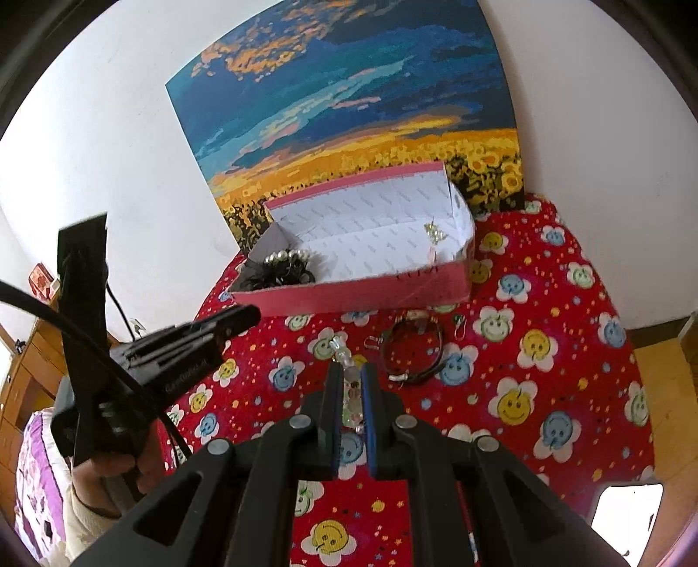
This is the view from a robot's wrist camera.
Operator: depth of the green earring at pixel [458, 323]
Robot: I'd say 223mm.
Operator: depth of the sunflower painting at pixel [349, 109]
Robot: I'd say 277mm.
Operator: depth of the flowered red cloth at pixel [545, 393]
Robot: I'd say 152mm.
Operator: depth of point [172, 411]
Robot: I'd say 266mm.
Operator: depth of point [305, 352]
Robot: I'd say 264mm.
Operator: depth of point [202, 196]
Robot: I'd say 464mm.
